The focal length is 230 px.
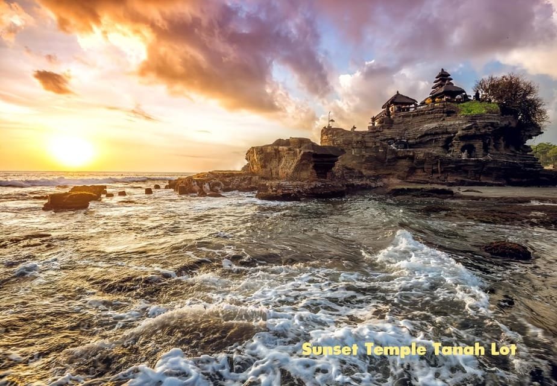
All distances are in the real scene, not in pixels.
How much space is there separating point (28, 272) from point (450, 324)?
913 cm

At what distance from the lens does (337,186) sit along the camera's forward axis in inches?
1018

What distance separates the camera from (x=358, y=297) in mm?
4699

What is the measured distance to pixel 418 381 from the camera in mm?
2730

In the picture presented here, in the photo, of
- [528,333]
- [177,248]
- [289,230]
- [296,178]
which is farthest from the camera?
[296,178]

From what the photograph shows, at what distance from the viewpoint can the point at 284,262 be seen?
21.9ft

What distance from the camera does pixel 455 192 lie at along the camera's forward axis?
24.3 m

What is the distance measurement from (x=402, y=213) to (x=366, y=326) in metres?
12.1

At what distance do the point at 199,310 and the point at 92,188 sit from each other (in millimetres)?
27581

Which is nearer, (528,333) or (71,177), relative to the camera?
(528,333)

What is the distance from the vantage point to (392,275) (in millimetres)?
5711

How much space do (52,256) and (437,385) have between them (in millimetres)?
9480

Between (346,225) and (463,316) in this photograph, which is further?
(346,225)

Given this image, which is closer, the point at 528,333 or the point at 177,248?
the point at 528,333

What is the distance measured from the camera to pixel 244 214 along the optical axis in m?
14.7

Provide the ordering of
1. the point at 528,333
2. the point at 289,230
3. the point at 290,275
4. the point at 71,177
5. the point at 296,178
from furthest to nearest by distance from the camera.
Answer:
the point at 71,177
the point at 296,178
the point at 289,230
the point at 290,275
the point at 528,333

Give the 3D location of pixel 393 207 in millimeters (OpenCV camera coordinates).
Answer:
(8245, 1060, 16656)

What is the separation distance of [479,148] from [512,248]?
35964mm

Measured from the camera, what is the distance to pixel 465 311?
4109 millimetres

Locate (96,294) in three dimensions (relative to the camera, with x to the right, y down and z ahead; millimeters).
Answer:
(-3663, 2047, 4676)

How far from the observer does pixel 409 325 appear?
3.73 metres

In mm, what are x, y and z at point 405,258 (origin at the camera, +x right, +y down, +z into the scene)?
(3688, 1901, 6742)

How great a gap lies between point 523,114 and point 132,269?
188 ft
